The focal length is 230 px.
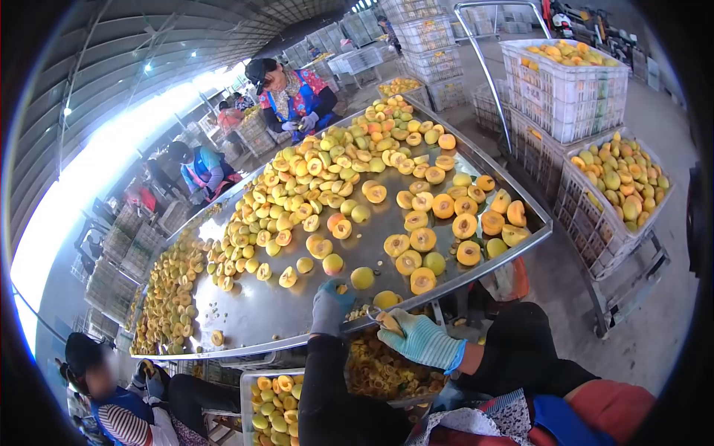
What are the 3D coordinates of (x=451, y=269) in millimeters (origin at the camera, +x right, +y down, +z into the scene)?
(216, 114, 484)

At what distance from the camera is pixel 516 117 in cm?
69.1

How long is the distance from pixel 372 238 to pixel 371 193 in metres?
0.15

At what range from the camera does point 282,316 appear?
59.6 cm

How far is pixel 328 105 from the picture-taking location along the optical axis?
1420 mm

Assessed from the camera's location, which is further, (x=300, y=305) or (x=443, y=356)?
(x=300, y=305)

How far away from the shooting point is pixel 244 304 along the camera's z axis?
0.69 meters

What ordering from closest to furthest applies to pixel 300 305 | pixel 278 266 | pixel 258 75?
pixel 300 305 < pixel 278 266 < pixel 258 75

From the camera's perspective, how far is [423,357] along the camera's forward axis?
0.953 ft

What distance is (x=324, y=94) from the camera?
1.35 meters

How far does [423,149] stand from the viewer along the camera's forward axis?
82.8 cm

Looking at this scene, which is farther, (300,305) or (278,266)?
(278,266)

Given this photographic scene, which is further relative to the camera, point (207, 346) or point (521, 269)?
point (207, 346)

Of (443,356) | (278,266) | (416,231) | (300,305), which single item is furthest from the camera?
(278,266)

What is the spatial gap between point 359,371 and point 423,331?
438 millimetres

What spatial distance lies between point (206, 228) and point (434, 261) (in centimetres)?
146.9

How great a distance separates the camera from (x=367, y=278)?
0.55 meters

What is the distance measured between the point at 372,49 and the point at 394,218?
10.211ft

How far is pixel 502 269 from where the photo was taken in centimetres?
62.3

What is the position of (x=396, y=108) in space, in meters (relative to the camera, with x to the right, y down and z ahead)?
(0.203, -0.557, 1.039)

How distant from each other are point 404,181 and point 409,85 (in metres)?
1.38

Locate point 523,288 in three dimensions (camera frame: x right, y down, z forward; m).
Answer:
(0.517, 0.215, 0.546)

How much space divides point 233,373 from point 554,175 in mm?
1709
